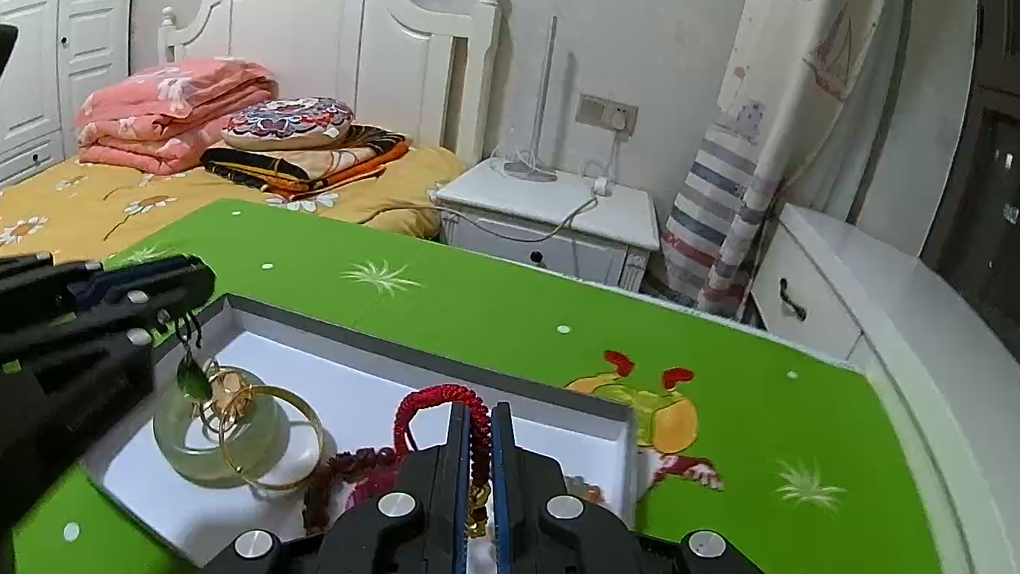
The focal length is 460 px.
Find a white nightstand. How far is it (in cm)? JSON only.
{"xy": [607, 243], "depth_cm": 97.6}
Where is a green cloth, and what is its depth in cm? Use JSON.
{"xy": [820, 499], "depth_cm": 22.5}
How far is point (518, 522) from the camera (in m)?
0.073
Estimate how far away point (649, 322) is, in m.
0.384
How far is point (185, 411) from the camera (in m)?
0.222
